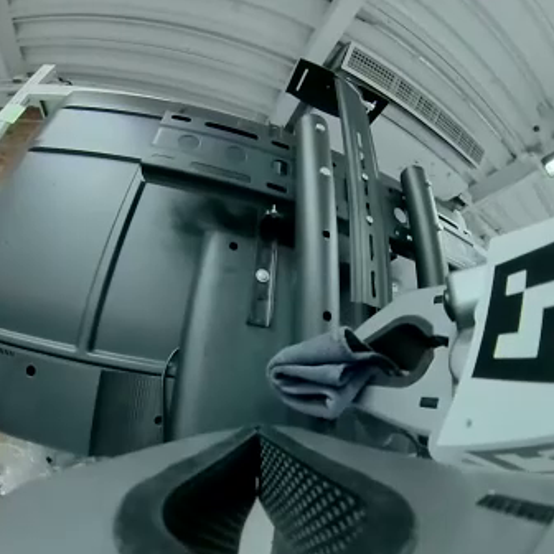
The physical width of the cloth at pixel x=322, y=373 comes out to 4.8 cm.
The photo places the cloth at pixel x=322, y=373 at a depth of 15.0 cm.
